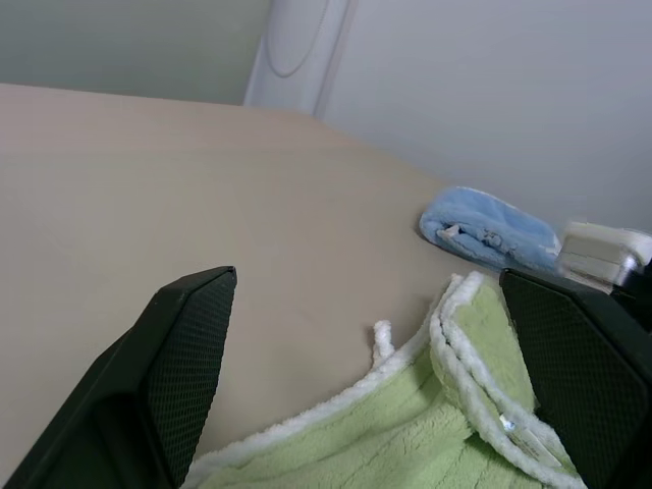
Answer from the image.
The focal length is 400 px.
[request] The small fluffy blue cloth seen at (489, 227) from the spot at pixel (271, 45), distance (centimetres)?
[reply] approx. 74.6 centimeters
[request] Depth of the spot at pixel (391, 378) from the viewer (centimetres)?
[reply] approx. 20.4 centimeters
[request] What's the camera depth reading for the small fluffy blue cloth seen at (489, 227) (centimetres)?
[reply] approx. 40.6 centimeters
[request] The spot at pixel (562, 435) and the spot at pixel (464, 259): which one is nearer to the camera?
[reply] the spot at pixel (562, 435)
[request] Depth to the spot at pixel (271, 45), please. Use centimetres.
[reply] approx. 92.5 centimeters
